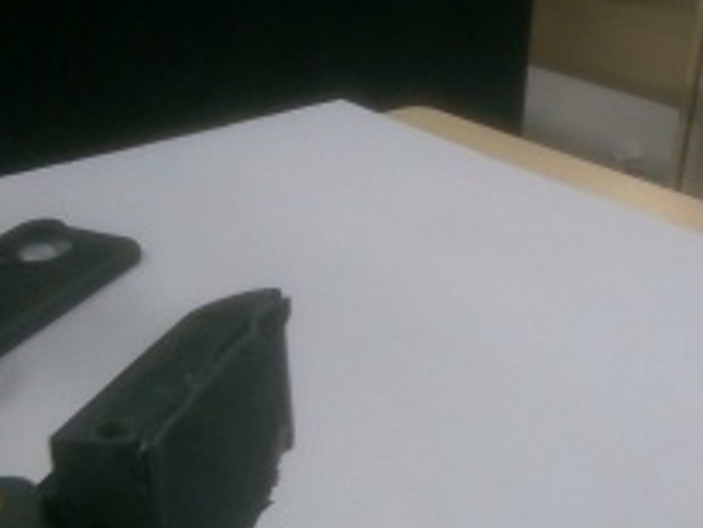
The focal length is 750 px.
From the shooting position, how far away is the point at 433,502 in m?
0.27

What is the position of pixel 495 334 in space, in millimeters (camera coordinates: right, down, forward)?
(73, 35, 370)

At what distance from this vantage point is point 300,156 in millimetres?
596

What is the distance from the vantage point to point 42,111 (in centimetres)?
114.9

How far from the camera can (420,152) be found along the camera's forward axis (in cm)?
59.4

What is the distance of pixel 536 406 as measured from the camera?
1.041 ft

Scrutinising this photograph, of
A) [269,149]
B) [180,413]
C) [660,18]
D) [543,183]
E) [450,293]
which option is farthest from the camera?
[660,18]

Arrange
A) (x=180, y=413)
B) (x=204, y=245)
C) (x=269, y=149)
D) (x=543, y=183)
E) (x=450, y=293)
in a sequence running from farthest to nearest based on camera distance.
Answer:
(x=269, y=149)
(x=543, y=183)
(x=204, y=245)
(x=450, y=293)
(x=180, y=413)

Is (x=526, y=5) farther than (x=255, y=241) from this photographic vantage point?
Yes

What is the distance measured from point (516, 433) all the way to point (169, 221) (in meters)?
0.28

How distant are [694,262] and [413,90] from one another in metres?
1.37

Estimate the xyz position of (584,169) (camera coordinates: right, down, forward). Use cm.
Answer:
(19.9, -8.1, 61.7)

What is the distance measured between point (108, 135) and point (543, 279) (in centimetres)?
97.7

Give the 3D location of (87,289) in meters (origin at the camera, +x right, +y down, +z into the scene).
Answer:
(-0.135, 0.014, 0.423)

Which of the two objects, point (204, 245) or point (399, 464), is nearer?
point (399, 464)

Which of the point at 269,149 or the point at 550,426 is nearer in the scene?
the point at 550,426

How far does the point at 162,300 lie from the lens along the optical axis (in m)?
0.42

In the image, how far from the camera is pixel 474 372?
0.34 meters

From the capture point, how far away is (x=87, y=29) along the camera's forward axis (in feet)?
3.84

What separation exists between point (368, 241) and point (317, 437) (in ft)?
0.58

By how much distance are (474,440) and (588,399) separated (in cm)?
5.8

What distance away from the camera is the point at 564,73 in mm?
2002

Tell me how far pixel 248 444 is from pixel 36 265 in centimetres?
38.6
